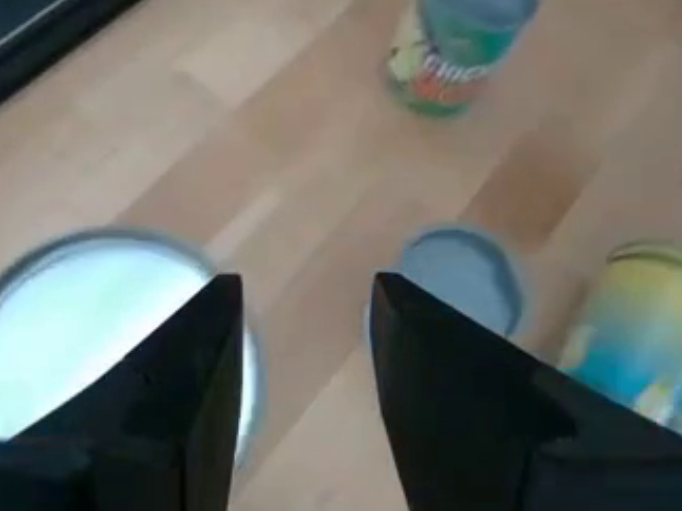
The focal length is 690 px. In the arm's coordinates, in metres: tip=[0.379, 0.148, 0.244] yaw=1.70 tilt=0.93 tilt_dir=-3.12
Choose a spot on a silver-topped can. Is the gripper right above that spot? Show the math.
Silver-topped can: pixel (476, 3)
Going straight down, the gripper lands at: (187, 507)
Offset right in the image ~ 0.140 m
Offset up in the image ~ 0.241 m
Image right, in the arm's axes = (cos(yaw), sin(yaw)) = (cos(1.70), sin(1.70)) = (-0.129, 0.992)
Image up, in the arm's axes = (-sin(yaw), cos(yaw)) = (-0.992, -0.129)
Move = offset right * image right + offset up * image up = 0.140 * (-0.129, 0.992) + 0.241 * (-0.992, -0.129) = (-0.257, 0.108) m
Target = tip + move = (0.379, 0.148) + (-0.257, 0.108) = (0.122, 0.256) m
Distance to move = sqrt((-0.257)**2 + 0.108**2) = 0.279 m
Lined up (within 0.02 m)? 0.279 >= 0.02, so no
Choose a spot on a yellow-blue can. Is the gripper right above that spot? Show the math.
Yellow-blue can: pixel (668, 313)
Going straight down, the gripper lands at: (187, 507)
Offset right in the image ~ 0.215 m
Offset up in the image ~ 0.076 m
Image right, in the arm's axes = (cos(yaw), sin(yaw)) = (cos(1.70), sin(1.70)) = (-0.129, 0.992)
Image up, in the arm's axes = (-sin(yaw), cos(yaw)) = (-0.992, -0.129)
Move = offset right * image right + offset up * image up = 0.215 * (-0.129, 0.992) + 0.076 * (-0.992, -0.129) = (-0.103, 0.203) m
Target = tip + move = (0.379, 0.148) + (-0.103, 0.203) = (0.276, 0.351) m
Distance to move = sqrt((-0.103)**2 + 0.203**2) = 0.228 m
Lined up (within 0.02 m)? 0.228 >= 0.02, so no
